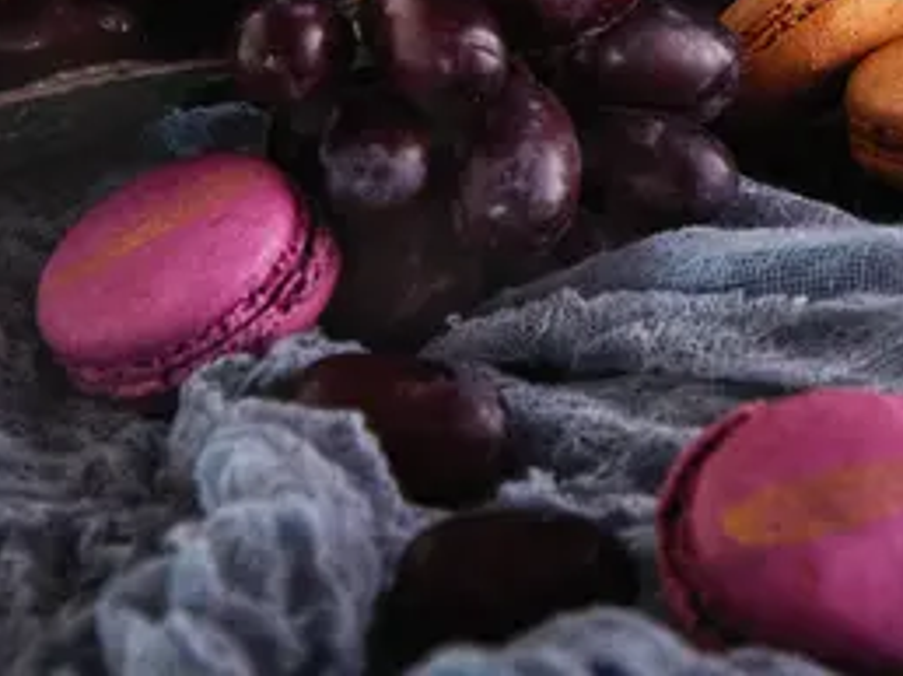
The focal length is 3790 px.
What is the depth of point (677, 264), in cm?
58.5
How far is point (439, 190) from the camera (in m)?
0.579
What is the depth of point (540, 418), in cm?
55.4
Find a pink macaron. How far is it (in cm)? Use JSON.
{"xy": [183, 274], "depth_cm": 55.4}
